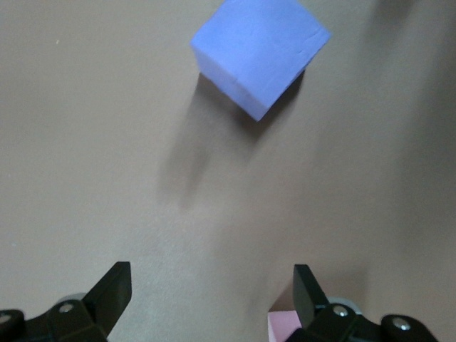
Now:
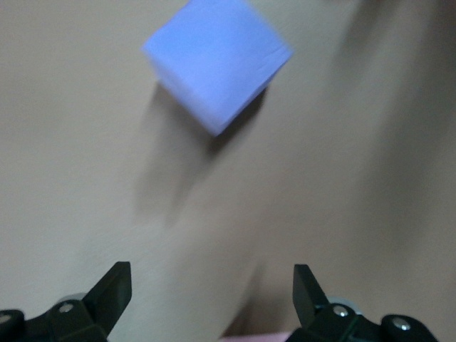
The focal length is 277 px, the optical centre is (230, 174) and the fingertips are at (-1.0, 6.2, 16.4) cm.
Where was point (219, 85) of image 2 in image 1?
[262, 71]
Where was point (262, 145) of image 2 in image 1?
[301, 128]
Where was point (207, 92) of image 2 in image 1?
[250, 79]
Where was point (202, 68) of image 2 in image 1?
[246, 56]
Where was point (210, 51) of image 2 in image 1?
[252, 40]
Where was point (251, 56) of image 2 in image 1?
[292, 41]
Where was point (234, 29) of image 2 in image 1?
[274, 17]
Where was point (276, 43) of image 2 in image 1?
[314, 27]
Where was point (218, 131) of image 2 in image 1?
[261, 115]
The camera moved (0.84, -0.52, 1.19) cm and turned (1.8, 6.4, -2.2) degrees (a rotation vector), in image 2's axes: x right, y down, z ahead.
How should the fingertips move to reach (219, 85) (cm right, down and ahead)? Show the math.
Match in image 1: (262, 71)
Lens distortion: small
Corrected for the turn = (262, 71) rotated by (-1.8, -6.4, 2.2) degrees = (234, 82)
Disparity in x = 234 − 219 = 15 px
Pixels from centre = 234 − 230 = 4 px
Depth = (focal length × move right − pixels from centre × move ahead) ÷ disparity = (277 × 0.84 − 4 × 1.19) ÷ 15 = (232.68 − 4.76) ÷ 15 = 227.92 ÷ 15 = 15.2 cm
Right of the camera = (x − centre x) × depth ÷ focal length = (219 − 230) × 15.2 ÷ 277 = -0.6 cm
Down from the camera = (y − centre y) × depth ÷ focal length = (85 − 174) × 15.2 ÷ 277 = -4.9 cm
Offset = (right, down, depth) − fingertips = (-0.6, -4.9, 15.2) − (-1.0, 6.2, 16.4) = (0.4, -11.1, -1.2) cm
If I closed now, would that point be between the fingertips? no
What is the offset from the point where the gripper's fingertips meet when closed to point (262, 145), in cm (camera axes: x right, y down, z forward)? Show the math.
Match in image 1: (301, 128)
Lens distortion: small
Corrected for the turn = (301, 128) rotated by (-1.8, -6.4, 2.2) degrees = (270, 140)
Disparity in x = 270 − 262 = 8 px, too small to triangulate
Depth by eye ≈ 21.8 cm
Right of the camera = (x − centre x) × depth ÷ focal length = (262 − 230) × 21.8 ÷ 277 = 2.5 cm
Down from the camera = (y − centre y) × depth ÷ focal length = (145 − 174) × 21.8 ÷ 277 = -2.3 cm
Offset = (right, down, depth) − fingertips = (2.5, -2.3, 21.8) − (-1.0, 6.2, 16.4) = (3.5, -8.5, 5.4) cm
If I closed now, would that point be between the fingertips? no
